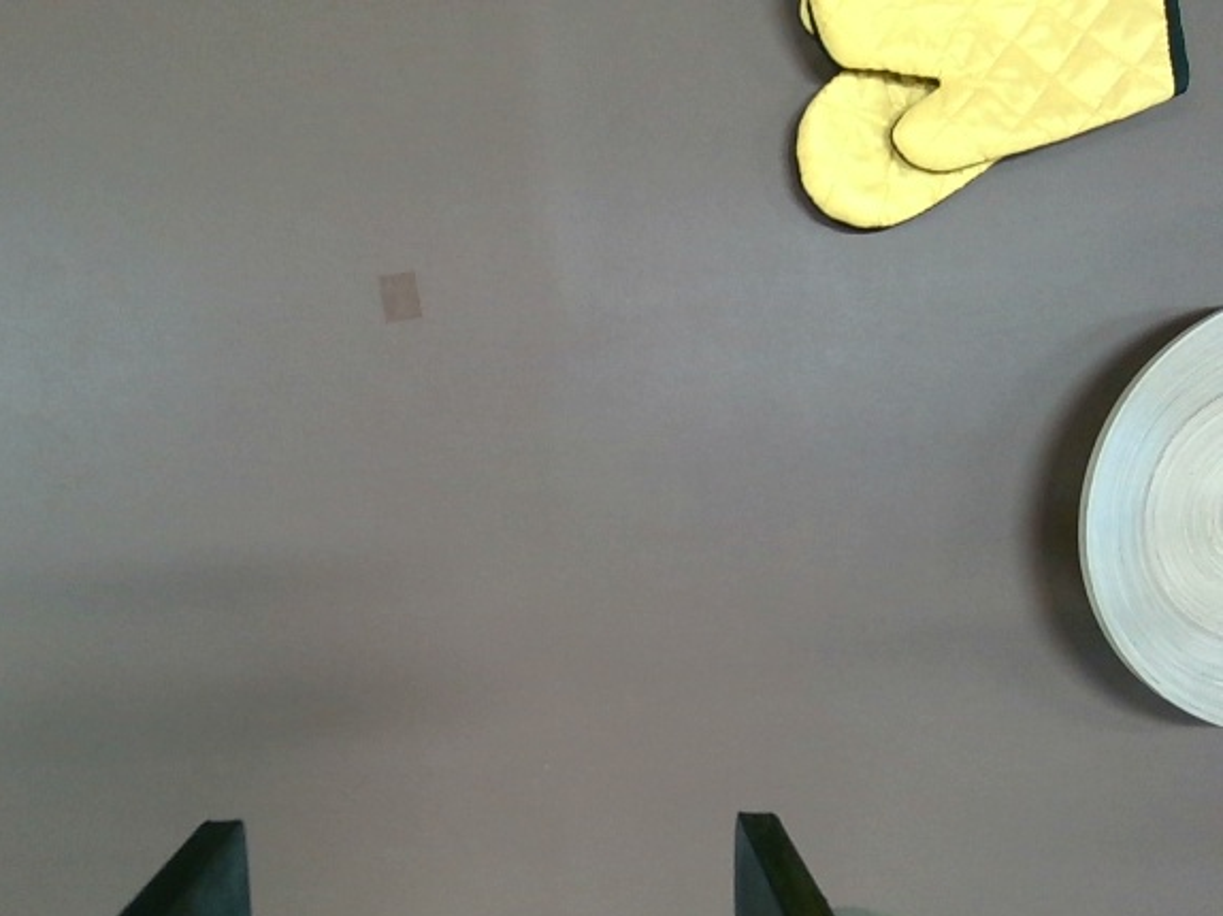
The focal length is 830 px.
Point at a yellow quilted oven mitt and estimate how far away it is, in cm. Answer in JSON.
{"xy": [855, 175], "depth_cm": 52.1}
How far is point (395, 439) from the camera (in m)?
0.543
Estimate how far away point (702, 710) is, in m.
0.576
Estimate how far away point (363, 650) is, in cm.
56.0
